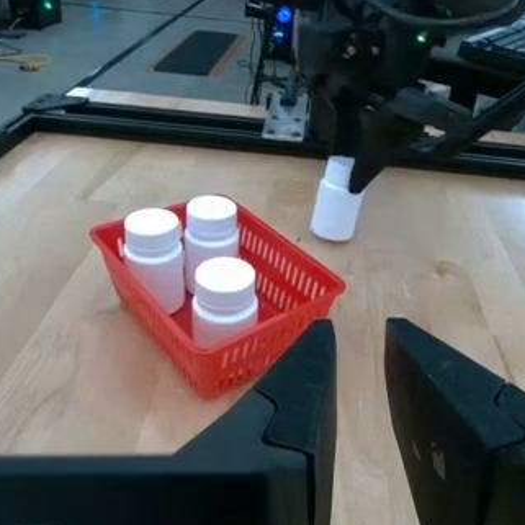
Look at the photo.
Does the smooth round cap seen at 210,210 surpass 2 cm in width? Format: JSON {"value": true}
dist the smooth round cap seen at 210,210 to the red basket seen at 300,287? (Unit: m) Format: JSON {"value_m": 0.084}
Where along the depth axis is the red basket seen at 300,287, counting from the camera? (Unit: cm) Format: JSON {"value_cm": 37.9}
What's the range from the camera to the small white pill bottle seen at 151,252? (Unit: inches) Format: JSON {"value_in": 14.0}
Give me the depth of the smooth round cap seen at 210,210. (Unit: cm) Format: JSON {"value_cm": 37.7}
